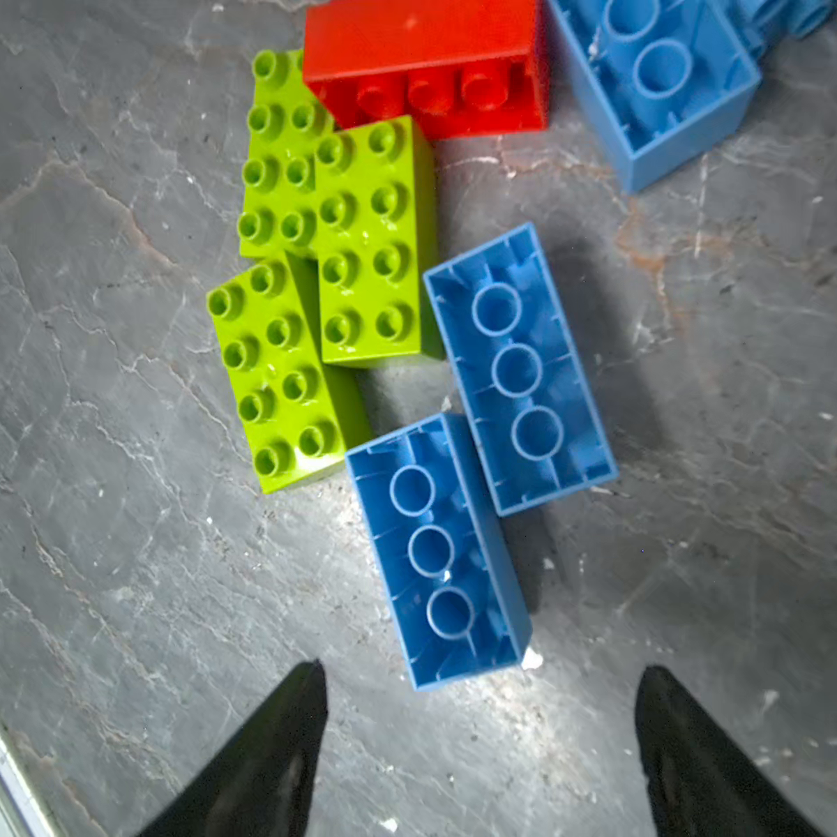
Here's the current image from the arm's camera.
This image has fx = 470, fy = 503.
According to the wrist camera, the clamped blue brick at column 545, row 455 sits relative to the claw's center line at 2.6 cm up.
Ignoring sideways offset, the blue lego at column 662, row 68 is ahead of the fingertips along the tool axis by 8.0 cm.
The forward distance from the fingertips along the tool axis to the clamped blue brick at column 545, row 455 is 4.1 cm.
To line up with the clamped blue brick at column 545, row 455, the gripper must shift right.
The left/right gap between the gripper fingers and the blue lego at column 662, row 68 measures 4.7 cm to the right.
